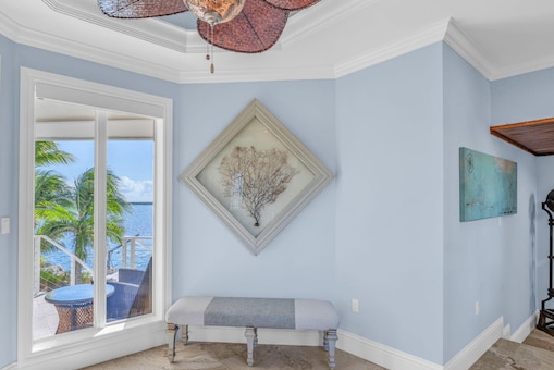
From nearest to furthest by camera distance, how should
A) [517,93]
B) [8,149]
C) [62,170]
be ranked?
[8,149] < [62,170] < [517,93]

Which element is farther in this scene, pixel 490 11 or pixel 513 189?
pixel 513 189

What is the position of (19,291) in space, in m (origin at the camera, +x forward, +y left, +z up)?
(2.16, 1.80, -0.74)

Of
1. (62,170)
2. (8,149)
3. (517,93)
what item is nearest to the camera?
(8,149)

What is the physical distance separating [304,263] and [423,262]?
100 cm

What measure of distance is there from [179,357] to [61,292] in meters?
1.10

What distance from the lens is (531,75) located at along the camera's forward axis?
3.02 metres

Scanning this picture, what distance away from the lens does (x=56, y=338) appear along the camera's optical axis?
2419 millimetres

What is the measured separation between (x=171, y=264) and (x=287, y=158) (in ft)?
4.74

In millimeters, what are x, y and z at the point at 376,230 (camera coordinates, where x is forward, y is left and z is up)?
(2723, -802, -373)

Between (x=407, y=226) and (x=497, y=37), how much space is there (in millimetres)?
1552

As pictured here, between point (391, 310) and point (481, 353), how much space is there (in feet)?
3.10

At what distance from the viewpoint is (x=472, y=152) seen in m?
2.70

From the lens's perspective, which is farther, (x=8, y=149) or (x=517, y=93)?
(x=517, y=93)

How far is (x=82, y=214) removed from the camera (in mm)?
2645

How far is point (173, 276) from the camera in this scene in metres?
2.96

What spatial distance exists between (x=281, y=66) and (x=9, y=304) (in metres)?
2.78

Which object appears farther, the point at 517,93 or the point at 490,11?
the point at 517,93

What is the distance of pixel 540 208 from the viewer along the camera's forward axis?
427cm

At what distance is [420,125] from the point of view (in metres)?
2.49

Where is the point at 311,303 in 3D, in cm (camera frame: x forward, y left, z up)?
(280, -29, -102)

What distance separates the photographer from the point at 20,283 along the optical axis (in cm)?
217

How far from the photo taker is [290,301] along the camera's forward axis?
9.27ft
